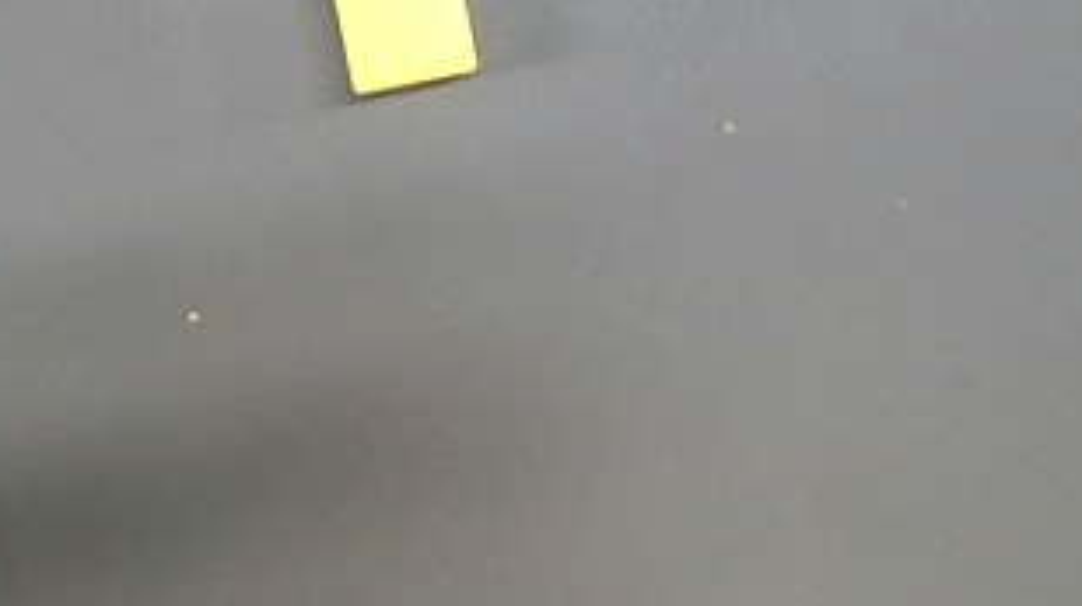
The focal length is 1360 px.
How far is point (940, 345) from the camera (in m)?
0.593
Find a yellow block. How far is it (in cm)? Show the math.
Location: (400, 8)
Opposite edges: (340, 34), (467, 8)
Apparent size = sqrt((467 - 340)^2 + (34 - 8)^2) = 130 px
Real size ≈ 5.1 cm
Distance from the camera = focal length * real size / apparent size = 1360 * 5.1 / 130 = 53.4 cm
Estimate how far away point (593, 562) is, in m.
0.612
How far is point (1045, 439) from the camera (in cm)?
59.8
